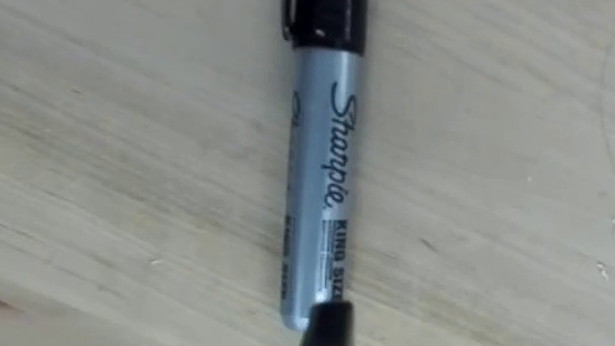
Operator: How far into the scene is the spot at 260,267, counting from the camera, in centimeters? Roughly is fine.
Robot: Somewhere near 28 cm.
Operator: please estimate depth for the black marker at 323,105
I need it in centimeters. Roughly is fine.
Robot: 27 cm or so.
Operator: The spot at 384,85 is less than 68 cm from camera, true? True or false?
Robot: True.
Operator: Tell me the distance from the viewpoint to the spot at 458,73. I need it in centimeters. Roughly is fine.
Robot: Its depth is about 28 cm.
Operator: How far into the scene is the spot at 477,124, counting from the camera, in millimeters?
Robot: About 277 mm from the camera.
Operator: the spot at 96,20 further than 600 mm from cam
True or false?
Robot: False.
